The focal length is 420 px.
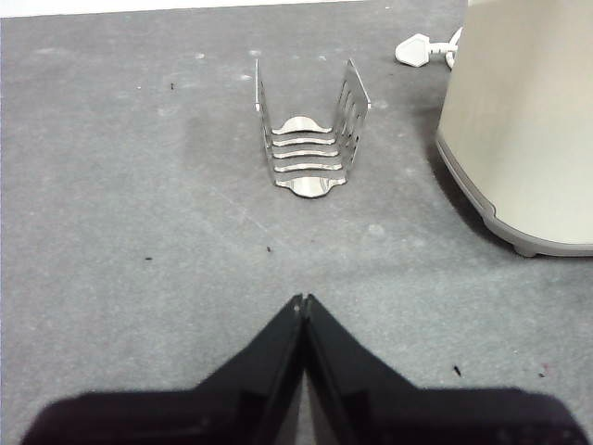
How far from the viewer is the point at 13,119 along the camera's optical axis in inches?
15.22

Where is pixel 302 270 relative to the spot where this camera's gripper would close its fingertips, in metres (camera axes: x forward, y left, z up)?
(0.117, 0.000, -0.001)

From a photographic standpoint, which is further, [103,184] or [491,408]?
[103,184]

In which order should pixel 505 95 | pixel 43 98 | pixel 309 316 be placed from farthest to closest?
pixel 43 98 > pixel 505 95 > pixel 309 316

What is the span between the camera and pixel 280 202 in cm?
29.8

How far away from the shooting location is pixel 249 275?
9.72 inches

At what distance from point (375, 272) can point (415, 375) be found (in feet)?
0.21

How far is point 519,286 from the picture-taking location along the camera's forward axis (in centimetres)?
24.1

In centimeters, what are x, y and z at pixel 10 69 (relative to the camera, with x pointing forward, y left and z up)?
(47.2, 32.8, 17.2)

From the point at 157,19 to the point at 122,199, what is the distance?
1.377 feet

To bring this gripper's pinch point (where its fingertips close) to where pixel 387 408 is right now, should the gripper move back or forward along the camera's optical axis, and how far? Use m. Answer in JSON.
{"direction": "back", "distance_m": 0.079}

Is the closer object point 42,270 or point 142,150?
point 42,270

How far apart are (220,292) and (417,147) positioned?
0.21 metres

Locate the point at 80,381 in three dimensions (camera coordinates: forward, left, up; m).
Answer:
(0.198, 0.105, -0.074)

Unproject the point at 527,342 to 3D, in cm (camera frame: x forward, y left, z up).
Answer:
(21.4, -11.4, -6.1)

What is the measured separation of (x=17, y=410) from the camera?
18.8 cm

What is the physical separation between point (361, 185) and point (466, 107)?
3.45 inches

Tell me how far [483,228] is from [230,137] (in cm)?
21.5

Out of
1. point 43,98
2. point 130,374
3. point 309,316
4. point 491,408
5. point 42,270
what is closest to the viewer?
point 491,408

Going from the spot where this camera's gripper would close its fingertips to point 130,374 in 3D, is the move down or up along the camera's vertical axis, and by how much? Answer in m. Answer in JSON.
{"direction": "down", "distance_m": 0.045}

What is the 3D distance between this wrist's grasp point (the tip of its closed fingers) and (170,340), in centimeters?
11.1

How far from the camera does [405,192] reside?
30.6 cm

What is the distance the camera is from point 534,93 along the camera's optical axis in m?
0.20

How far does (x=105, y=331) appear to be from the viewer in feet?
0.72

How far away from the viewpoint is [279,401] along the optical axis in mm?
84

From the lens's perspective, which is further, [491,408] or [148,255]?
[148,255]

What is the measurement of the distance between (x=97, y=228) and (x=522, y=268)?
266 mm
